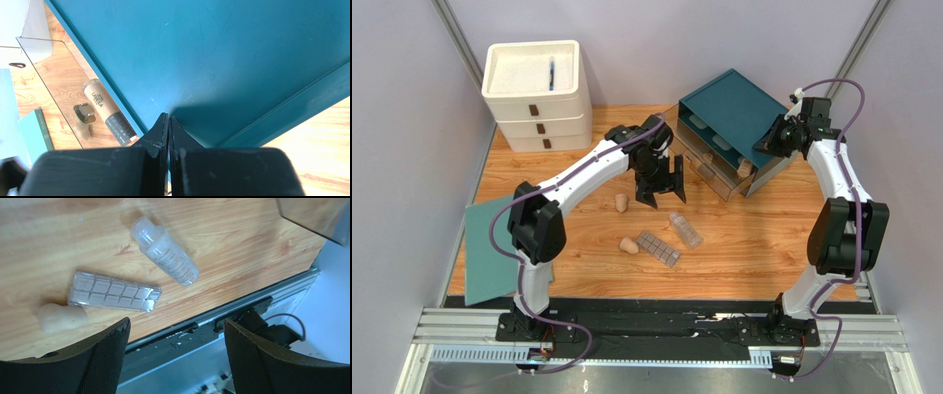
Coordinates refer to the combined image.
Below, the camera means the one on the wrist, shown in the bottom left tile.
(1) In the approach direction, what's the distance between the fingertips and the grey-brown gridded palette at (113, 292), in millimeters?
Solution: 86 mm
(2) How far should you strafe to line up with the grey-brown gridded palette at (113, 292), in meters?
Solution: left by 0.091 m
